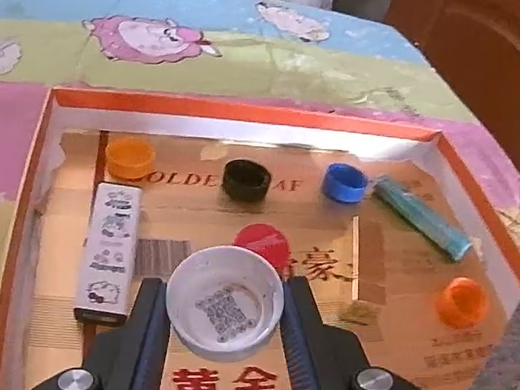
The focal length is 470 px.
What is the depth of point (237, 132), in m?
0.326
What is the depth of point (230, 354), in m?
0.109
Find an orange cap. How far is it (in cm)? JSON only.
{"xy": [130, 157], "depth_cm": 28.0}
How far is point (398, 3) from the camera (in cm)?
102.2
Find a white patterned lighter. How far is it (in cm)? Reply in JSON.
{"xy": [110, 251], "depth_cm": 21.8}
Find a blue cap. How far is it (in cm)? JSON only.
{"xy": [344, 184], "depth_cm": 31.4}
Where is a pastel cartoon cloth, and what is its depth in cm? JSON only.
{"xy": [156, 34], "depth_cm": 45.1}
